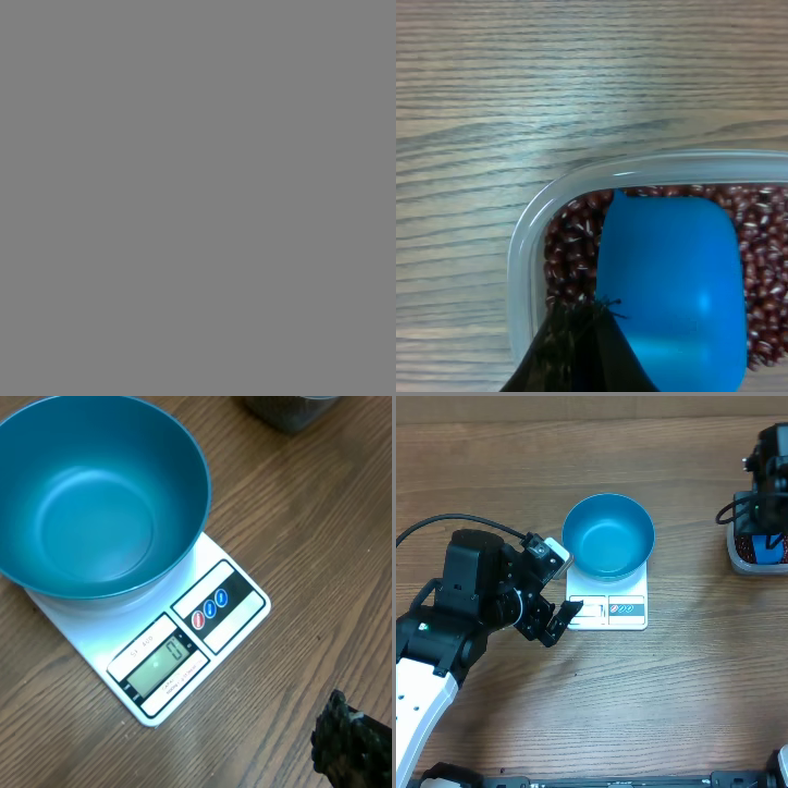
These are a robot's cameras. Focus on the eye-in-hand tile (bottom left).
(1) gripper axis vs the scale at column 226, row 603: inside 1.6 inches? Write 1 for yes and 0 for no.
Solution: 0
(2) What is the distance between the camera and the scale at column 226, row 603 in inches?
Solution: ~12.0 inches
